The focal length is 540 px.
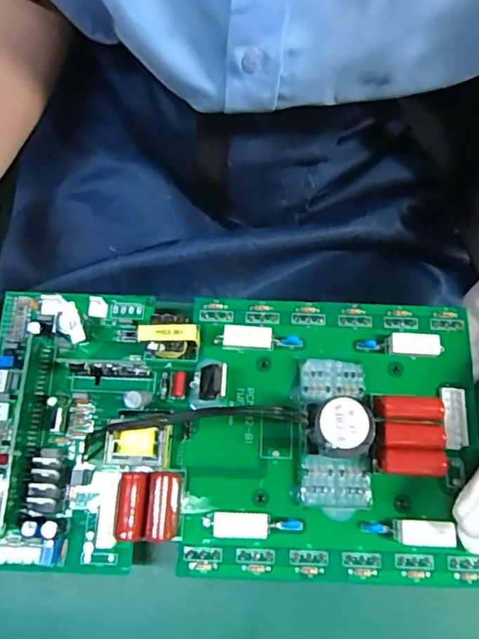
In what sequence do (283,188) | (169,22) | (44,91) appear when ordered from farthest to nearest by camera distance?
(283,188), (44,91), (169,22)

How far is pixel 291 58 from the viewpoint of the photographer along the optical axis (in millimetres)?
271

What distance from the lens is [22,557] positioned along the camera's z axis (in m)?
0.23

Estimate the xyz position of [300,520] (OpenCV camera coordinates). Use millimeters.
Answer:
(27, 88, 244)

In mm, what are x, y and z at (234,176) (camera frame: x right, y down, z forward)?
(-4, -108, 398)

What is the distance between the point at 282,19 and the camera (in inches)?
9.96

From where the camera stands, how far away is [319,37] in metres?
0.26

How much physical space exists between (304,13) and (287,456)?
209mm

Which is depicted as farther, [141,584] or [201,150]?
[201,150]

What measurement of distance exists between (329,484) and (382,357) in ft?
0.22

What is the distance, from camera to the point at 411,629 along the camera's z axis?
0.26m

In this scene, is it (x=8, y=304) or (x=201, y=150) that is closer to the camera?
(x=8, y=304)

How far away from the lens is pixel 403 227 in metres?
0.38

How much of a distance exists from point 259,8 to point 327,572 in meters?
0.26

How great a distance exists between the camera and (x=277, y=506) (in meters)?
0.24

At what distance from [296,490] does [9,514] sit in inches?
4.97

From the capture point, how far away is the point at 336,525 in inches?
9.61

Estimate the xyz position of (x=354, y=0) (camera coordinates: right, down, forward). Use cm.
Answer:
(5.4, -15.0, 24.5)

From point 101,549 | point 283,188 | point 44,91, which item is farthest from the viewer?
point 283,188

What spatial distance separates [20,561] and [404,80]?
30.5cm

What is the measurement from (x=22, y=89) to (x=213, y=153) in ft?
0.43

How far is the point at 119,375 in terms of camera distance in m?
0.26

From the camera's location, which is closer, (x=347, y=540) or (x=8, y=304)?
(x=347, y=540)
